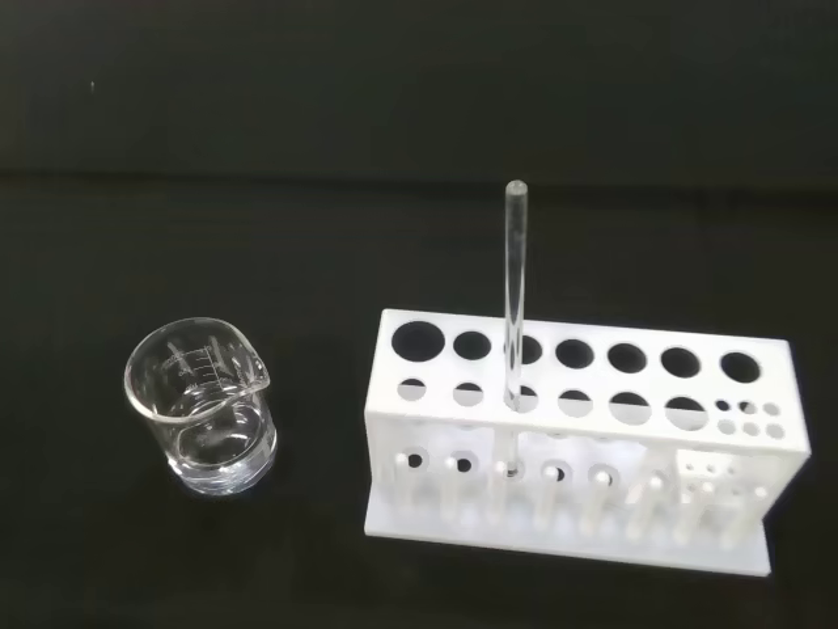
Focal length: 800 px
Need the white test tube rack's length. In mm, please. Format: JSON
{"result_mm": 225}

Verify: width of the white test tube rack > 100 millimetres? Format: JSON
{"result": true}

